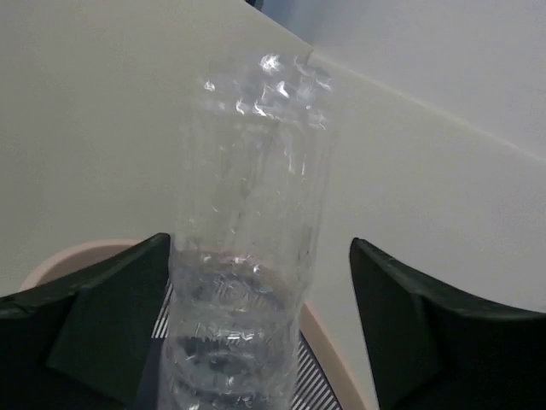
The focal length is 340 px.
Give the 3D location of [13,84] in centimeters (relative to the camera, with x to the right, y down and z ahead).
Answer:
(-23.1, -11.0, 29.5)

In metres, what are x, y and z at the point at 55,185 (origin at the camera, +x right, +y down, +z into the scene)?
(-0.248, -0.026, 0.378)

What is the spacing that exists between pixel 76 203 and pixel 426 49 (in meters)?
0.532

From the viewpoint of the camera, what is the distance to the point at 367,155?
1.791 ft

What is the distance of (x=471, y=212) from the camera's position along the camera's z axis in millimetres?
469

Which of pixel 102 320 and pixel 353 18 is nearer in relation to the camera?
pixel 102 320

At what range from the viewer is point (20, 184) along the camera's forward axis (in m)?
0.349

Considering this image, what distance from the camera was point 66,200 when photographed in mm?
398

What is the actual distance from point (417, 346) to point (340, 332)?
0.551 meters

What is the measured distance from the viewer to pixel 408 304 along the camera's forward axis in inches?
3.40

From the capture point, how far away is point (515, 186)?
0.439 m

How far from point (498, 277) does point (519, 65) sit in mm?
282

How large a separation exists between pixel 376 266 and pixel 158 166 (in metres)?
0.421

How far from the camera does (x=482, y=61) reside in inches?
17.90

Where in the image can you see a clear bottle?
(252, 161)

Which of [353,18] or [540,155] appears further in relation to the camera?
[353,18]

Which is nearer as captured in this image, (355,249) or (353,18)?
(355,249)

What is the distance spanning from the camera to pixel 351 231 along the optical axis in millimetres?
570
